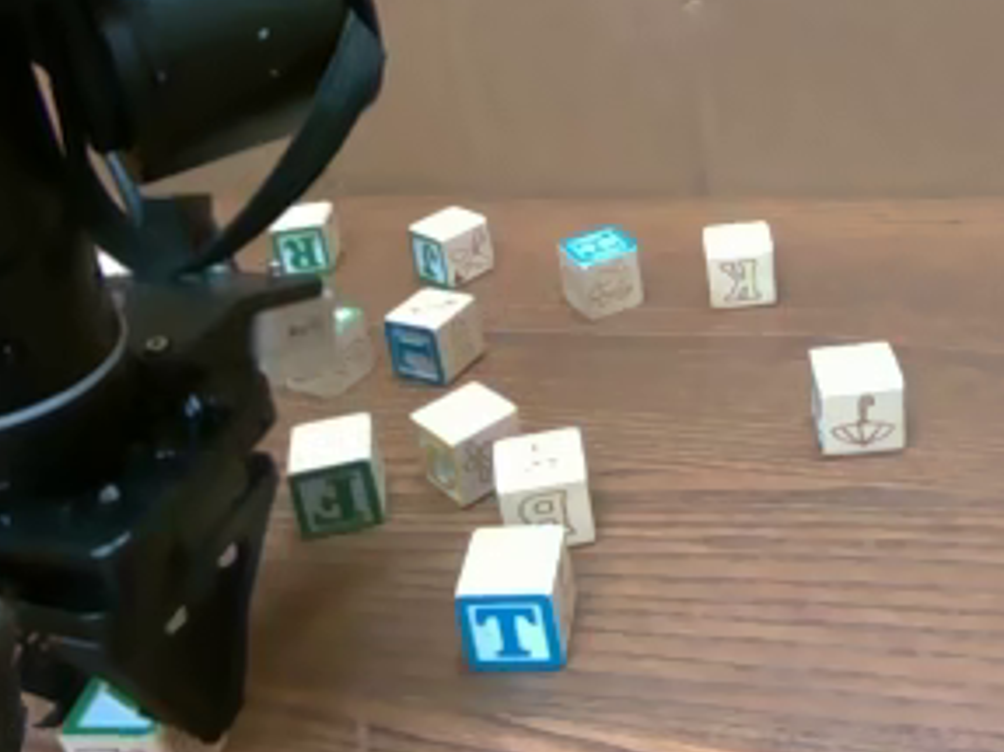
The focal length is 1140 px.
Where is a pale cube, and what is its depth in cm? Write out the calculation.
Position in the image: (540, 477)
Opposite edges: (499, 495), (586, 484)
Apparent size = √((586 - 499)² + (495 - 484)²) = 88 px
Real size ≈ 2.9 cm
Depth = focal length · real size / apparent size = 1140 · 2.9 / 88 = 37.6 cm
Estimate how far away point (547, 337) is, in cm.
52.1
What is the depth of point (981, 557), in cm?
36.0
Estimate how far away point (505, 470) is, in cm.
38.3
